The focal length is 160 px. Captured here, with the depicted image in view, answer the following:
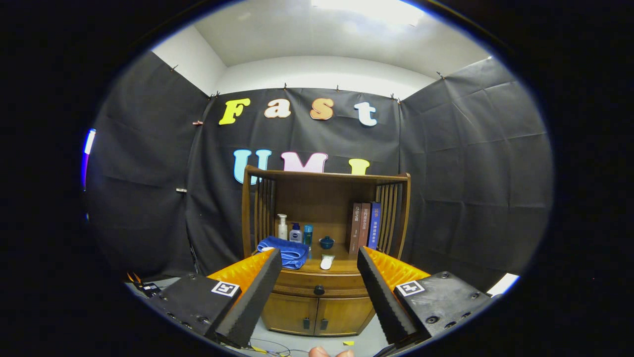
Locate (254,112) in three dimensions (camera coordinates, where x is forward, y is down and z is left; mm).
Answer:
(1227, -740, 592)

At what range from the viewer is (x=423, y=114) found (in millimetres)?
1008

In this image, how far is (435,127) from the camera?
0.902 metres

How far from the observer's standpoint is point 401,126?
1.245m

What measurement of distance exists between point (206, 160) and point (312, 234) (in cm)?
112.5

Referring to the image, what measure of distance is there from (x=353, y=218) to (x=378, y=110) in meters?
1.183

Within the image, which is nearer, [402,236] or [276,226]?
[402,236]

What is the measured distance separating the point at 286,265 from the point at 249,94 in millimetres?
1649

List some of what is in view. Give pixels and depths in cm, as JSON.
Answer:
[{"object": "folded blue towel", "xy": [287, 251], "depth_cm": 53.9}, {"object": "dark round knob", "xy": [319, 290], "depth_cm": 45.0}, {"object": "countertop", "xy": [342, 265], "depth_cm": 54.8}, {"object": "little dark blue lidded pot", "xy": [327, 242], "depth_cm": 71.0}]

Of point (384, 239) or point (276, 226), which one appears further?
point (276, 226)

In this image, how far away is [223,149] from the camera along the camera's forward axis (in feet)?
3.833

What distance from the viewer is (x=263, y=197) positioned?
66.6cm

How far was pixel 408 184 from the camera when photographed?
0.502 metres

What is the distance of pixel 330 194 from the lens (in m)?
0.842

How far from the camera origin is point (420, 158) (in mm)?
1054

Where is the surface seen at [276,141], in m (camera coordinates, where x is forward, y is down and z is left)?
(1.200, -0.392, 0.346)

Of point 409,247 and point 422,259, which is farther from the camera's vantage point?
point 409,247

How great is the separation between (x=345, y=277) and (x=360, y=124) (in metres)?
1.248
